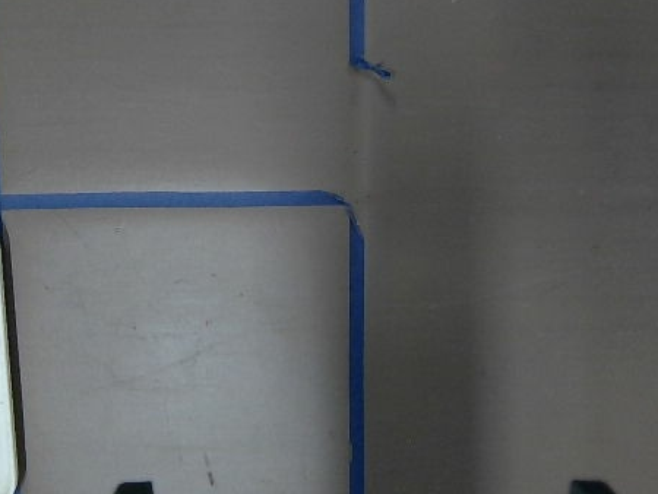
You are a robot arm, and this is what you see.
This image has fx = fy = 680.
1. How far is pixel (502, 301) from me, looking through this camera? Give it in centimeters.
around 46.1 centimetres
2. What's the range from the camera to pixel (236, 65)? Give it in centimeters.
around 43.7 centimetres
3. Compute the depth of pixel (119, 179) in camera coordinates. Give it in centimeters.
around 44.4 centimetres
